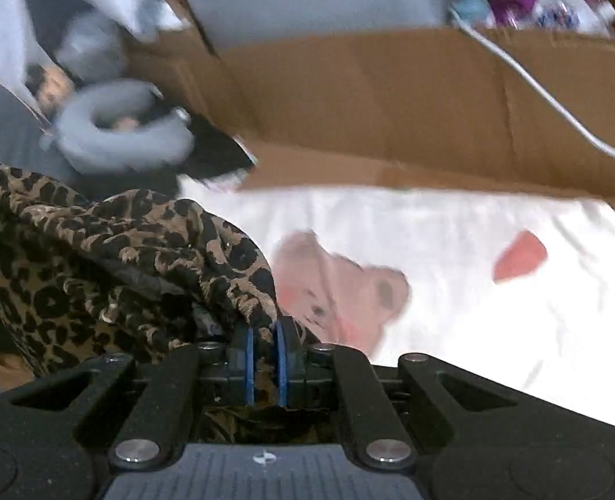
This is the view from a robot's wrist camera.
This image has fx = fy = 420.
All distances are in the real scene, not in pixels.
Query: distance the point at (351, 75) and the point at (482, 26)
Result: 21.7 centimeters
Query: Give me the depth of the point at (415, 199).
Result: 56.6 centimeters
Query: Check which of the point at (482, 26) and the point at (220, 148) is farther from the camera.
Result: The point at (220, 148)
